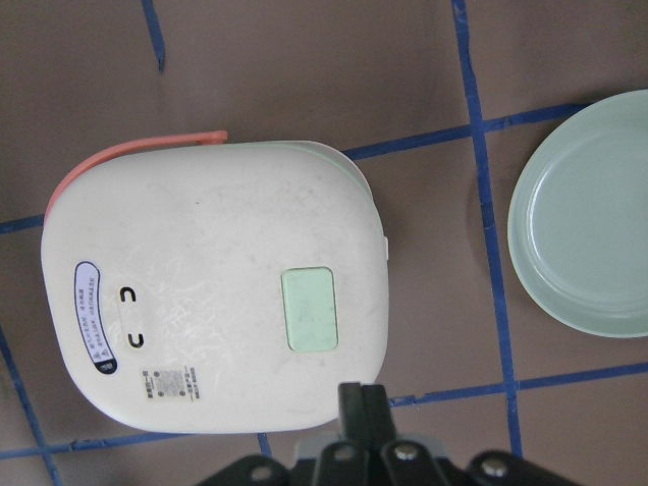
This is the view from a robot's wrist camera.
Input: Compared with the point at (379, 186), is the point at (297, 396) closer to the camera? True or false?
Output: true
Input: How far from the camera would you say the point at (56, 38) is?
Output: 15.6 in
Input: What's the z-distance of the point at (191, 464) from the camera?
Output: 19.4 in
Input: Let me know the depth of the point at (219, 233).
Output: 9.1 in
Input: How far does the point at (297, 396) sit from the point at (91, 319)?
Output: 4.6 in
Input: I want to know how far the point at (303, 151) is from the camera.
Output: 9.3 in
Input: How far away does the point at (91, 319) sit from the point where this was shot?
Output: 9.8 in
